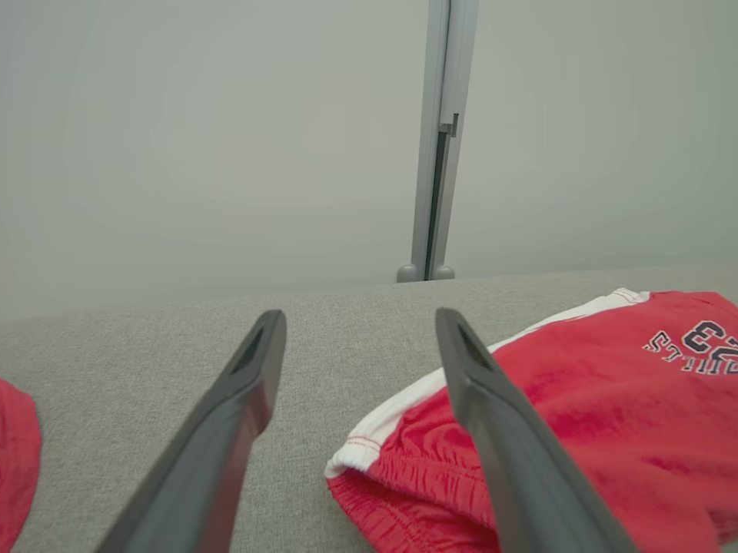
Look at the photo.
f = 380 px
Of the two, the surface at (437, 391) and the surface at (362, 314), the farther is the surface at (362, 314).
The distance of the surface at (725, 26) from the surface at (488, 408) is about 85.3 cm.
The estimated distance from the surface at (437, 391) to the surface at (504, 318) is 15.3 cm.
